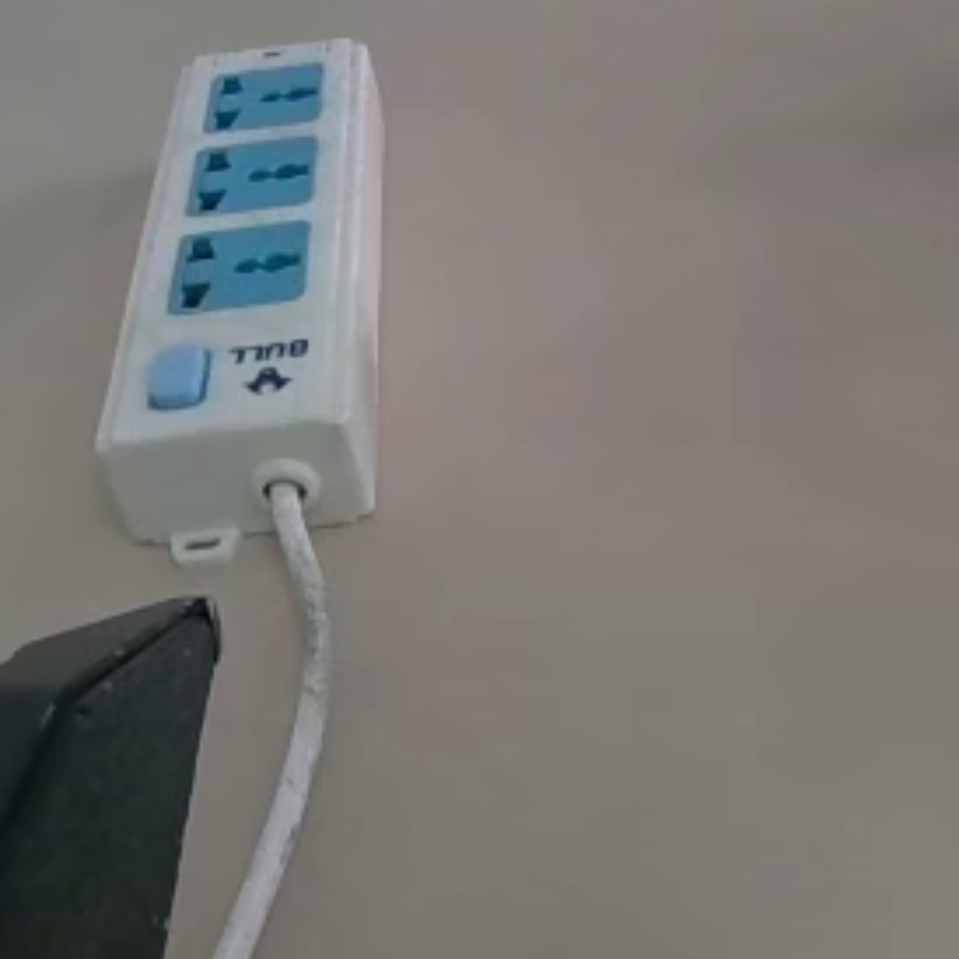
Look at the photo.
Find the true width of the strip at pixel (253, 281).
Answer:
57 mm
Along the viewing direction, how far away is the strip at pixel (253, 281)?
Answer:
321 mm
